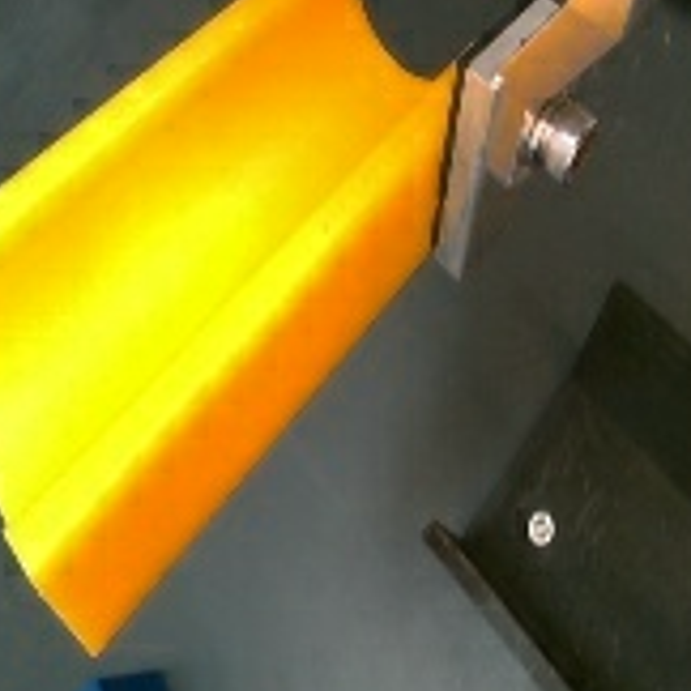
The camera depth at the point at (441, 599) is 294 mm.
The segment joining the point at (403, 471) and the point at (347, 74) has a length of 193 mm.
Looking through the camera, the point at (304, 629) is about 308 mm away.
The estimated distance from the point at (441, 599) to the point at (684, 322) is 137 mm.
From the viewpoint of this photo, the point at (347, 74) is 139 mm away.
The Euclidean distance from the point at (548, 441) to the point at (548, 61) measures 198 mm.
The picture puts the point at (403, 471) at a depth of 310 mm.
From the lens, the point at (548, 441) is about 287 mm away.
